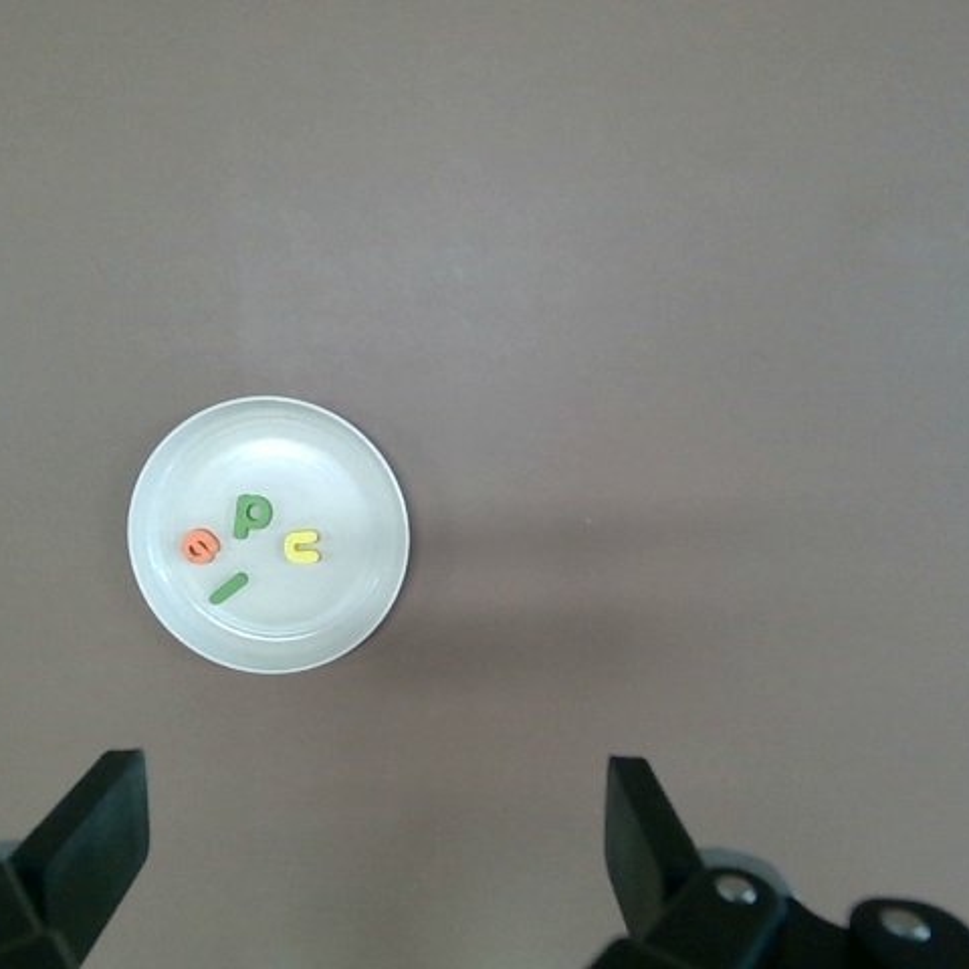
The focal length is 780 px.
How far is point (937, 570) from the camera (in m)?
0.571
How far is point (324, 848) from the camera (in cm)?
60.3
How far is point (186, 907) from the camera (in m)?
0.611
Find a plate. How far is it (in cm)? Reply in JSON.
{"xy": [271, 540], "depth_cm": 57.0}
